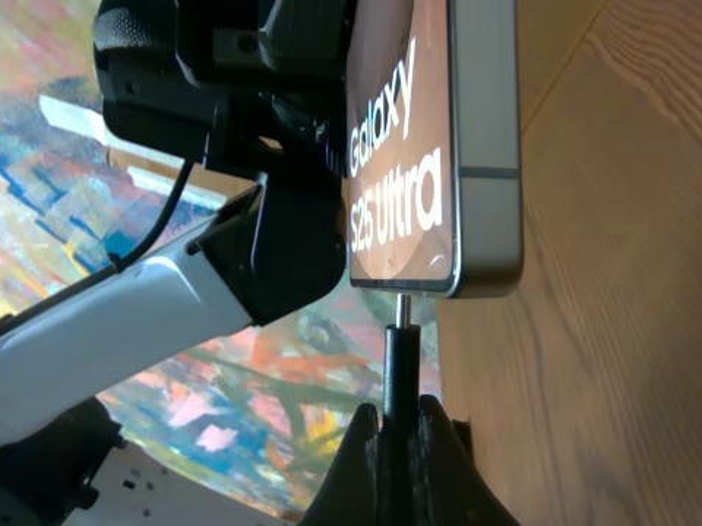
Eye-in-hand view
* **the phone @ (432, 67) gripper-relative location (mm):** right by 7, up by 68 and back by 5
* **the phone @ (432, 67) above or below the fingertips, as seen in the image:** above
